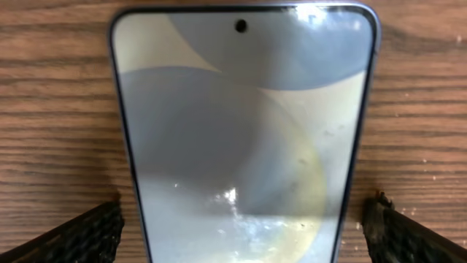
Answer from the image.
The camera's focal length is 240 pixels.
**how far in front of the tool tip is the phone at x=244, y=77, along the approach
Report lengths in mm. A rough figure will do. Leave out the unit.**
7

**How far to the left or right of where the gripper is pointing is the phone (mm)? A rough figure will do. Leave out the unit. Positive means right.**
4

